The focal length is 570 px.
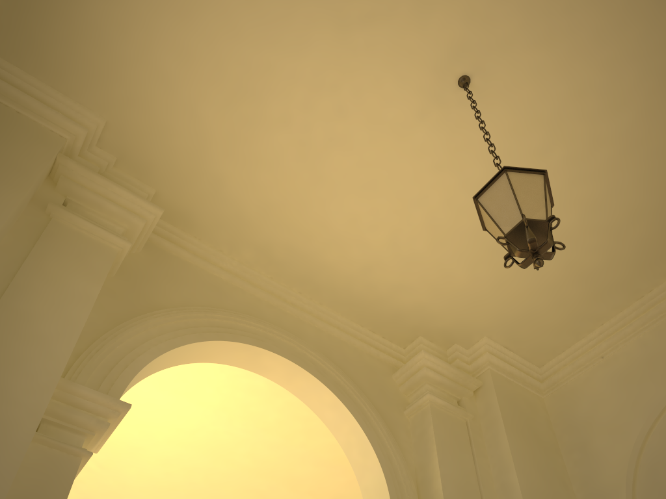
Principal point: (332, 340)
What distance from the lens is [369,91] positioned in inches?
192

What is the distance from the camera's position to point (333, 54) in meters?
4.66

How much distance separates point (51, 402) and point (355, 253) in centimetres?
336

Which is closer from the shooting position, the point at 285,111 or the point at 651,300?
the point at 285,111

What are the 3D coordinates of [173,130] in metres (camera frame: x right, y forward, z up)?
(-1.43, 5.12, 1.89)

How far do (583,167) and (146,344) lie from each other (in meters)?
4.31

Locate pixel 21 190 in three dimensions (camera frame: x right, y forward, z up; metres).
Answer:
(-2.33, 4.25, 1.12)

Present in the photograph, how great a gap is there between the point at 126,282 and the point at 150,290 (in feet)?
0.74

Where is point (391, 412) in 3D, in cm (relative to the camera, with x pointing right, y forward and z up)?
(66, 641, -81)

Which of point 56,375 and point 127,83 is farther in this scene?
point 127,83

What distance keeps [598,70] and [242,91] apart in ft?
9.82

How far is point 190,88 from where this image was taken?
4.86 metres

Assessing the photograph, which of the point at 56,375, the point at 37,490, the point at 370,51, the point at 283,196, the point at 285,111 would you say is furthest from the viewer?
the point at 283,196

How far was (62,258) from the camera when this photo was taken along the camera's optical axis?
14.6 ft

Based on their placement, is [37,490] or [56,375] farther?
[56,375]

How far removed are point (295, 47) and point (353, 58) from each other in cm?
48

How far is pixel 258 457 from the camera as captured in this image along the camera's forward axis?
899 cm

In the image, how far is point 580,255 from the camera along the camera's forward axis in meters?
6.07

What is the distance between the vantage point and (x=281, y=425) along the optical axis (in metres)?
8.39

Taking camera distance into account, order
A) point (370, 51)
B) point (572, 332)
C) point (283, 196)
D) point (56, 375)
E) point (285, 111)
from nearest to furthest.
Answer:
point (56, 375) → point (370, 51) → point (285, 111) → point (283, 196) → point (572, 332)

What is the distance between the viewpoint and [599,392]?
667cm

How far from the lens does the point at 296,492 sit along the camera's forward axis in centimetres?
973

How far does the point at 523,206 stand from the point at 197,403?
593 cm
